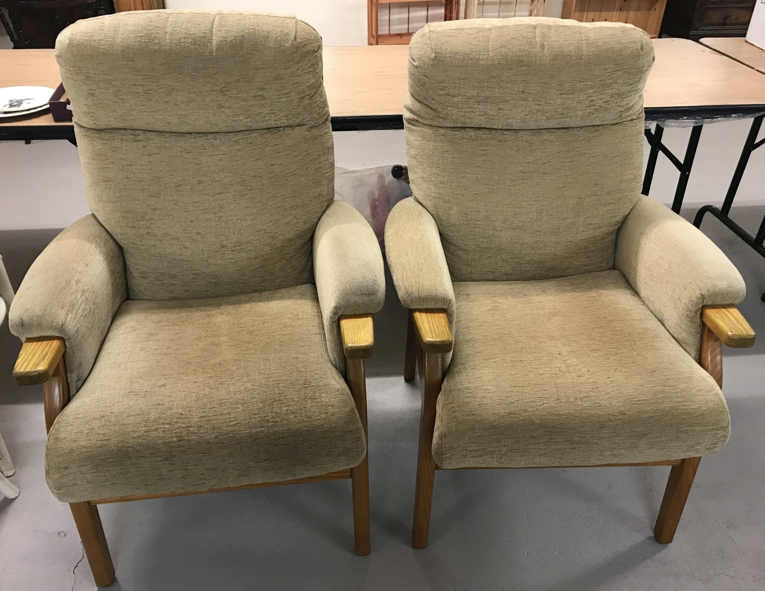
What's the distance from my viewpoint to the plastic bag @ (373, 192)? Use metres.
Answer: Its depth is about 2.43 m.
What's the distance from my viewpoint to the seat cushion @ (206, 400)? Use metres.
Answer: Its depth is about 1.51 m.
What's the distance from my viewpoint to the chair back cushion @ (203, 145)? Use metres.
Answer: Its depth is about 1.72 m.
